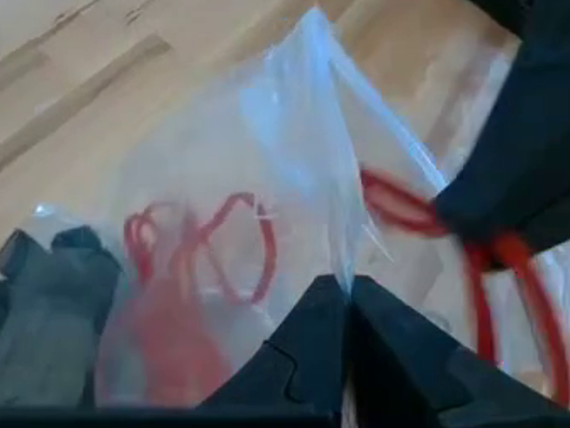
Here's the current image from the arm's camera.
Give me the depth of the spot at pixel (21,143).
around 0.308 metres
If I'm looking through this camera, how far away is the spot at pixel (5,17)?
around 0.342 metres
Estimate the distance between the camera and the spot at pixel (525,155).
around 0.091 metres
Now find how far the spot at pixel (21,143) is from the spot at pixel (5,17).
around 0.095 metres
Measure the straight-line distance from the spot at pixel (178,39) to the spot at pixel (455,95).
around 0.233 metres
